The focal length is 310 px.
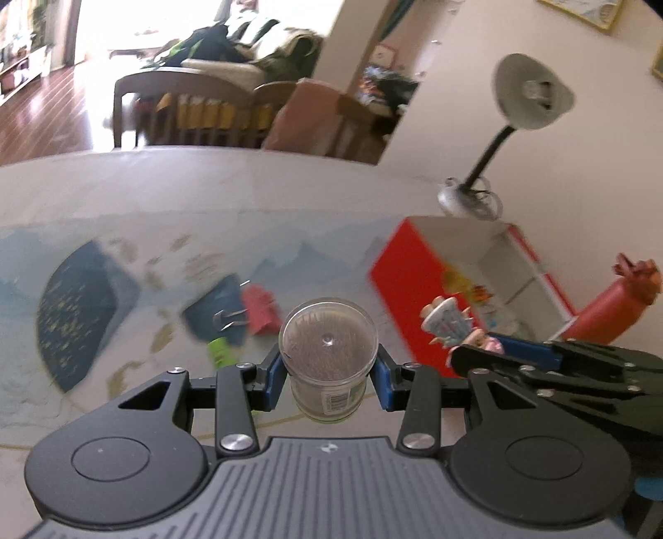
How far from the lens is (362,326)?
0.13 m

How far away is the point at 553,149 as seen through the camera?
24.51 inches

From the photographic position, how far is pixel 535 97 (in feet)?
1.23

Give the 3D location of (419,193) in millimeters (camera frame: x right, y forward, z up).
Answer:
(204, 661, 188)

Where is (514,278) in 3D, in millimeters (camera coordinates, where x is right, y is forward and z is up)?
(330, 483, -2)

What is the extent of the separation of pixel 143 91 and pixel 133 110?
1.49 metres

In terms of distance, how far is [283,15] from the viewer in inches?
80.97

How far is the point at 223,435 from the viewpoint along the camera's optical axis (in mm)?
62

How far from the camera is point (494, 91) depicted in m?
0.43

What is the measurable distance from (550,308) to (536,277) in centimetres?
5.8

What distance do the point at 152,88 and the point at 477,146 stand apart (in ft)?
3.31

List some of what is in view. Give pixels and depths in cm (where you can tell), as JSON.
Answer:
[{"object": "desk lamp", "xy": [526, 95], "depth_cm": 39.0}, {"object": "table", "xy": [207, 187], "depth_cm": 43.1}, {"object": "red storage box", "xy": [408, 270], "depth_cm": 35.5}, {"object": "red binder clip", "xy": [259, 309], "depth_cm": 30.6}, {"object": "pig figurine", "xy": [450, 321], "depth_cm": 18.2}, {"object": "clear toothpick jar", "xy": [328, 353]}]

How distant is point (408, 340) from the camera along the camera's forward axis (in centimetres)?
36.4

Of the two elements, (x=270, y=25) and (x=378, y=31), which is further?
(x=270, y=25)

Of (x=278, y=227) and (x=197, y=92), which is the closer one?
(x=278, y=227)

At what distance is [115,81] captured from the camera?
594 millimetres

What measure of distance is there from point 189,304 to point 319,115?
2.827ft

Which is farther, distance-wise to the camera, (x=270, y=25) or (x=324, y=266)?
(x=270, y=25)
